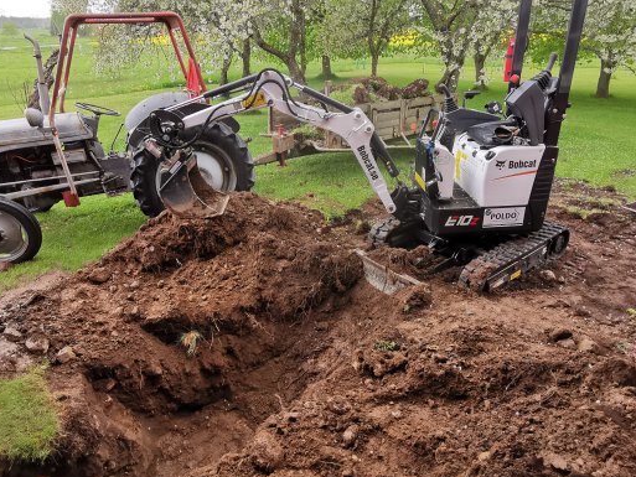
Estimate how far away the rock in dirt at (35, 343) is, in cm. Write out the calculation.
Endpoints: (24, 343), (50, 343)
True span ≈ 21.3 cm
Span in pixels = 50 - 24 = 26 px
Focal length ≈ 500 px
Distance from the camera = focal length × true span / span in pixels = 500 × 21.3 / 26 = 409.6 cm
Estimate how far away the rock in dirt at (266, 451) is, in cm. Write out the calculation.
Endpoints: (266, 429), (266, 472)
True span ≈ 25.7 cm
Span in pixels = 472 - 429 = 43 px
Distance from the camera = focal length × true span / span in pixels = 500 × 25.7 / 43 = 298.8 cm
